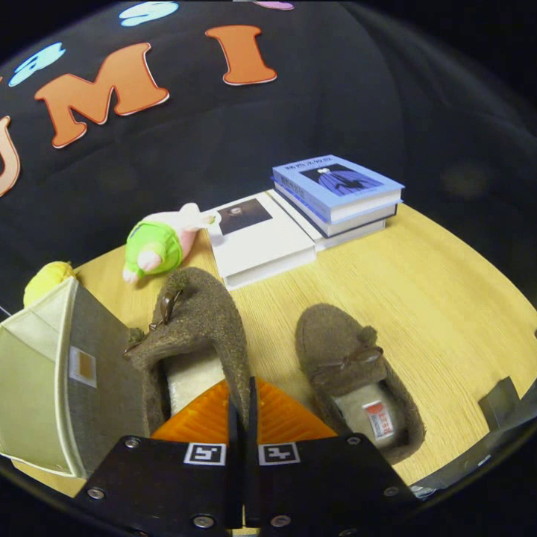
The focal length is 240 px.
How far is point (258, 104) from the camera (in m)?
0.516
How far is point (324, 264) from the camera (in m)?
0.372
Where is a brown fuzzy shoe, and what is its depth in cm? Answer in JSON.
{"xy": [365, 401], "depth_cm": 16.0}
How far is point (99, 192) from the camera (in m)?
0.586
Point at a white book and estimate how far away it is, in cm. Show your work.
Location: (262, 245)
Opposite edges: (213, 252), (296, 223)
Apparent span = sqrt((296 - 213)^2 + (252 - 223)^2) = 88 px
Actual span ≈ 15.6 cm
Distance = focal length * actual span / apparent span = 240 * 15.6 / 88 = 42.5 cm
